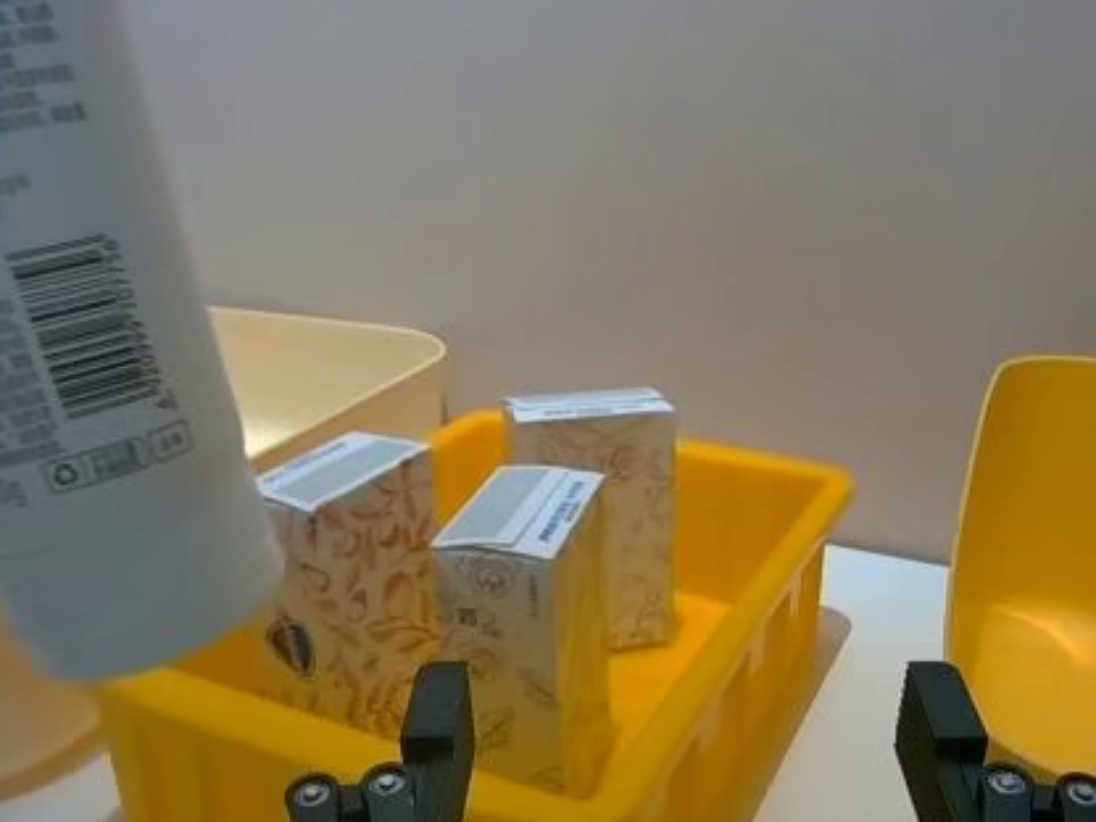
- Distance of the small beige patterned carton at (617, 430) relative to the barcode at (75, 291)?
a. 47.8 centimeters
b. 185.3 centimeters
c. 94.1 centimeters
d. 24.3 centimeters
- d.
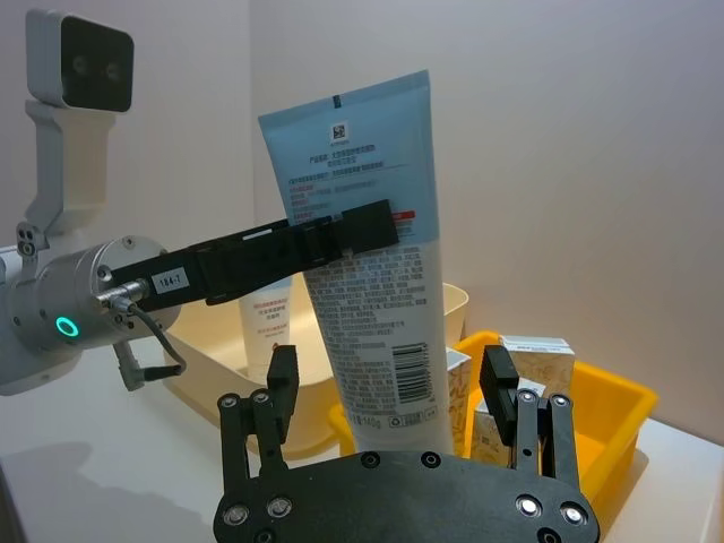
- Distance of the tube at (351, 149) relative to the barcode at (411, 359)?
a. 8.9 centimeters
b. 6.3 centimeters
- a.
